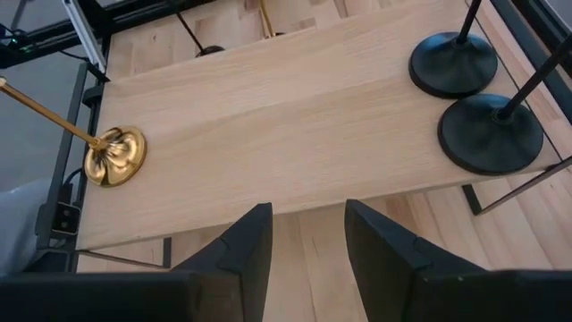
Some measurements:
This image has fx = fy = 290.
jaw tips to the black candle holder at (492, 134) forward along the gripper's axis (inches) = 4.4
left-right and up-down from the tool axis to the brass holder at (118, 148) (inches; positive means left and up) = [+6.9, -1.3]
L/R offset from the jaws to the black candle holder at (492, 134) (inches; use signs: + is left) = -5.7
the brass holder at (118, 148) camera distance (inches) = 11.2
